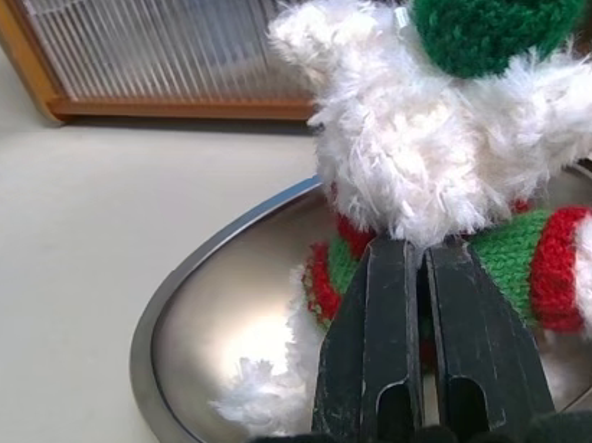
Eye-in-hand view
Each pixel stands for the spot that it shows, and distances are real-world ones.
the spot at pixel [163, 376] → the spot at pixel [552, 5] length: 5.4 inches
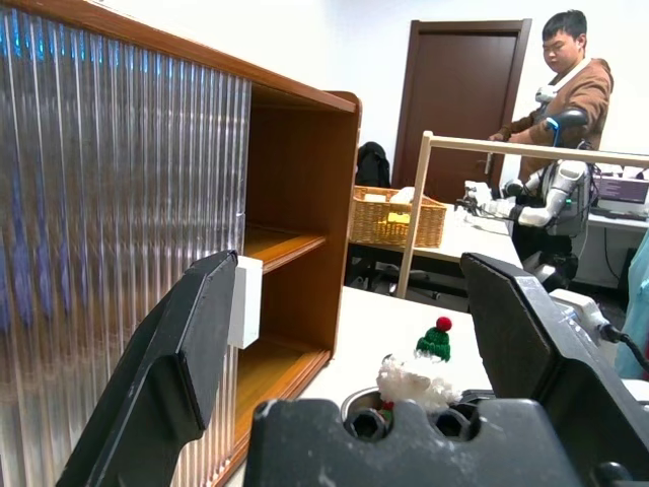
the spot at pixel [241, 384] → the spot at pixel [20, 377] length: 11.4 inches
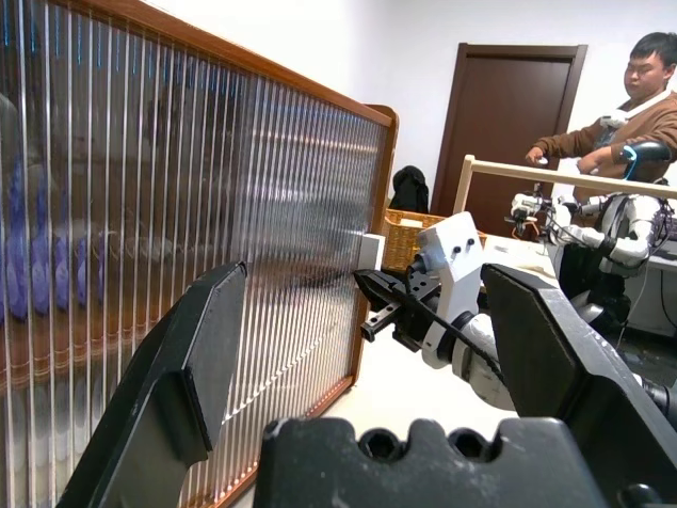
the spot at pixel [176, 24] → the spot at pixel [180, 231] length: 3.6 inches
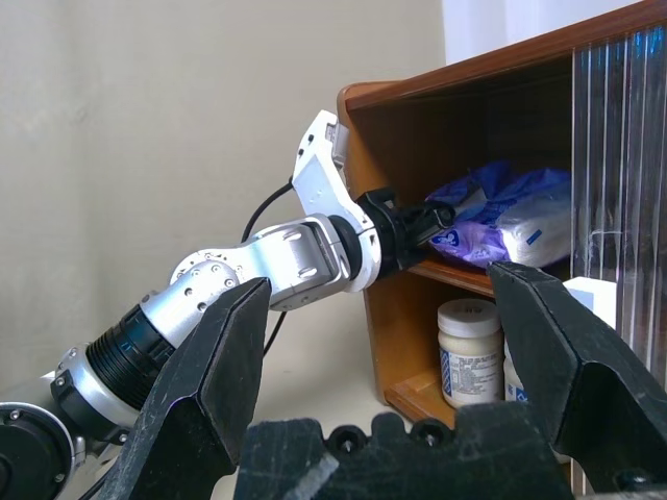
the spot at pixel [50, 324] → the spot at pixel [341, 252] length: 22.8 inches
